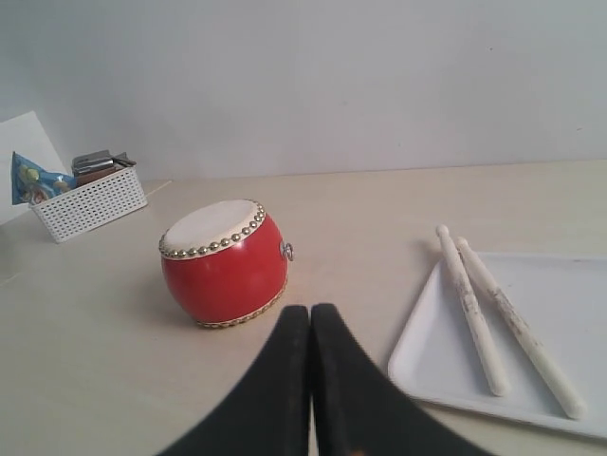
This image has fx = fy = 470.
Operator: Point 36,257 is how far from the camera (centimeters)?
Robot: Roughly 93.7 cm
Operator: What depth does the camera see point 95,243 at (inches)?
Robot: Roughly 35.9 in
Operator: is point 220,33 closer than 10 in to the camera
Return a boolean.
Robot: False
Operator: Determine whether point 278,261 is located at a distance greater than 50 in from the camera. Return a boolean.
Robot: False
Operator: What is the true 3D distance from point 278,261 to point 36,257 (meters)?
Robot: Roughly 0.651 m
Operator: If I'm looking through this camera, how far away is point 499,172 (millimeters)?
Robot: Roughly 678 mm
